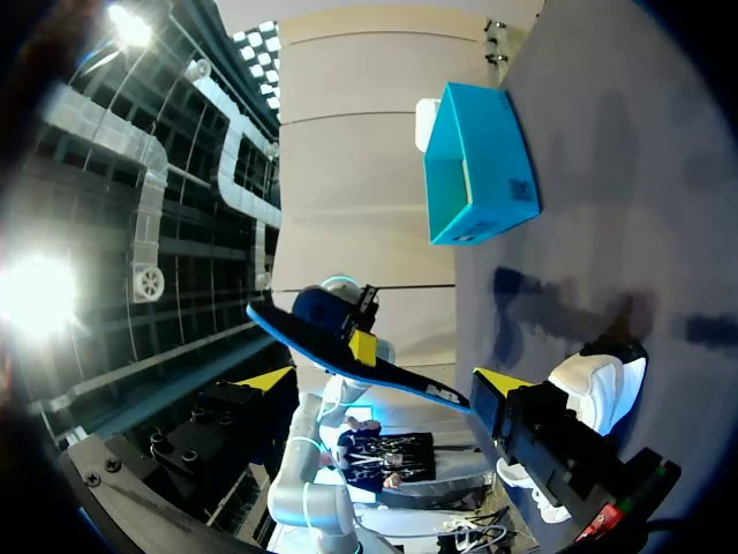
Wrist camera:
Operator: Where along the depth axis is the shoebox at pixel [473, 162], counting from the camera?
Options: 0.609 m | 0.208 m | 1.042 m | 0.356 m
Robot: 0.356 m
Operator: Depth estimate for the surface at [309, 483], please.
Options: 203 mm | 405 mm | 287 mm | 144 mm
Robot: 405 mm
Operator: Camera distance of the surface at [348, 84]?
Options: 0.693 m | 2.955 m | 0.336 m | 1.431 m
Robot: 1.431 m
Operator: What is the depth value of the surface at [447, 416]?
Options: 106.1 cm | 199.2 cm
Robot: 199.2 cm
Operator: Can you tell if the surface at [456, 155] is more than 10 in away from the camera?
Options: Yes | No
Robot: Yes
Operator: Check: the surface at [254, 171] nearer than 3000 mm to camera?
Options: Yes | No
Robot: No
